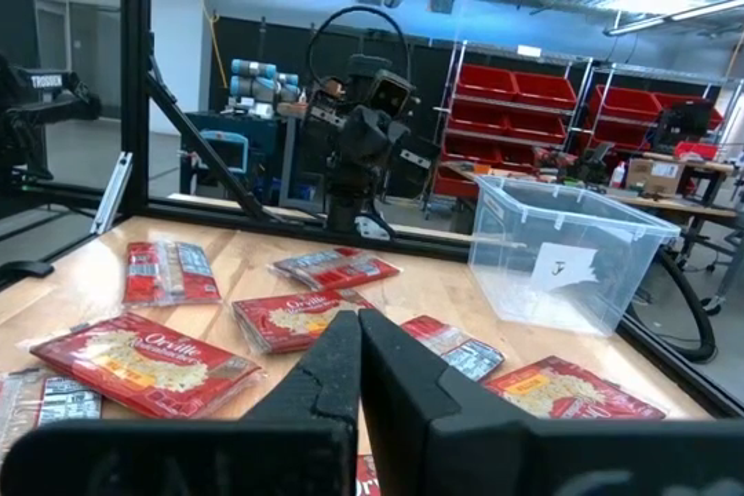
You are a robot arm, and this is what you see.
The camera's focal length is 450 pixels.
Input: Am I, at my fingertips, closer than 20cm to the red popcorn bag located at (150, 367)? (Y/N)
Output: N
